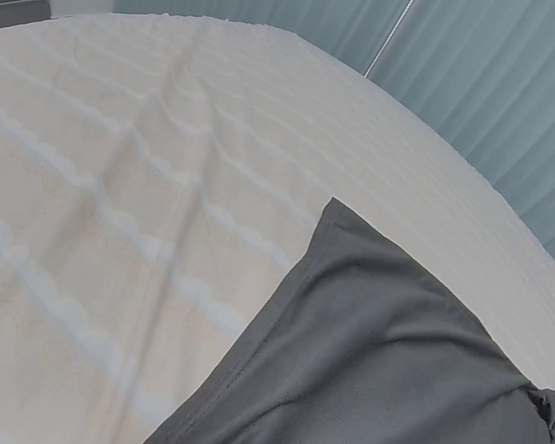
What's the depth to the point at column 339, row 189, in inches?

About 15.5 in.

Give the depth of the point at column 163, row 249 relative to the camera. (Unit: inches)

Close to 7.9 in.

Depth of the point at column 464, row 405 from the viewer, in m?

Looks like 0.246 m.

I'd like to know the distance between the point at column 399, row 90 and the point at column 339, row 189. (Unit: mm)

About 1370 mm.

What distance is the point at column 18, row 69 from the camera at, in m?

Maybe 0.295 m.

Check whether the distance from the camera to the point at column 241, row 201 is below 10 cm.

No.

